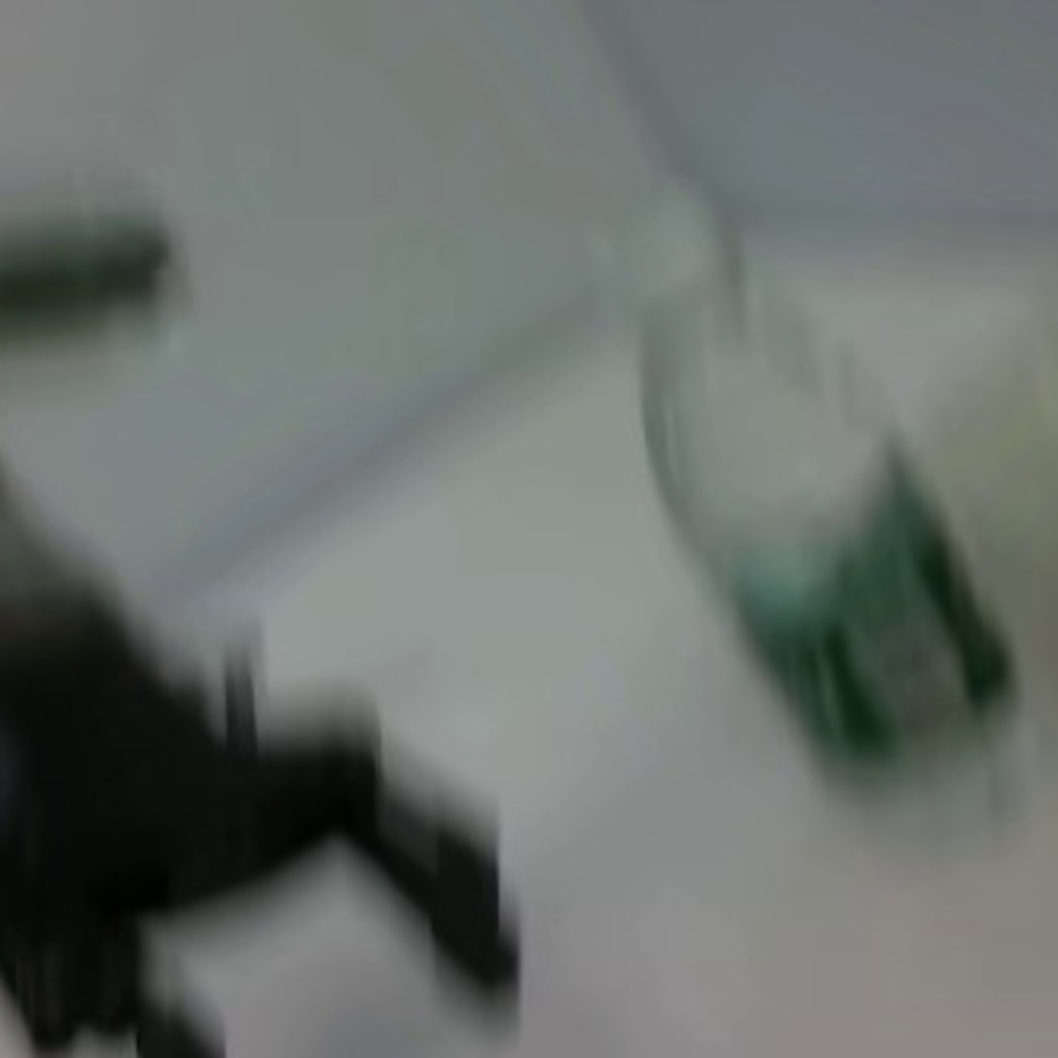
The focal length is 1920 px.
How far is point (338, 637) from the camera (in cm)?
71.4
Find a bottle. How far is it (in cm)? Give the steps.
Pixel: (805, 519)
Endpoints: (656, 247), (956, 788)
Size in pixels = sqrt((956 - 656)^2 + (788 - 247)^2) = 619 px
Actual size ≈ 15.3 cm
Depth = focal length * actual size / size in pixels = 1920 * 15.3 / 619 = 47.5 cm
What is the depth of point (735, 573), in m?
0.480
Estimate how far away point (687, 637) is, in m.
0.590
